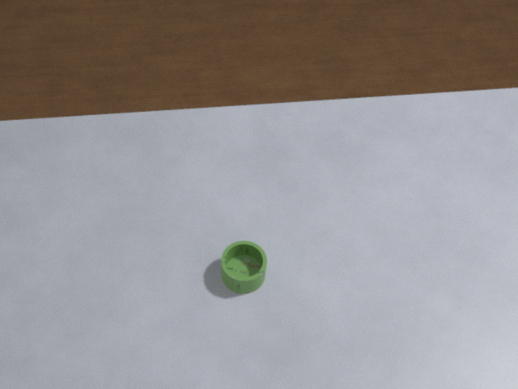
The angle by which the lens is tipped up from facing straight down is 35 deg.
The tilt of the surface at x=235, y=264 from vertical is 90 deg.
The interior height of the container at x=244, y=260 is 1.5 centimetres.
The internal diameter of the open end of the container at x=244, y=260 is 2.6 centimetres.
